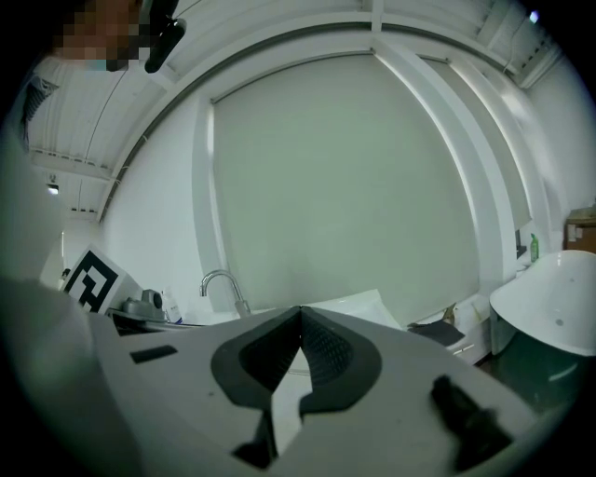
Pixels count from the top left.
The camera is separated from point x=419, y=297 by 24 inches.
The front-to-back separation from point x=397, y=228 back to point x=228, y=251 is 8 inches.
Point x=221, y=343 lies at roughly 2 inches from the camera.
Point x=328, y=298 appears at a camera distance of 28 inches.
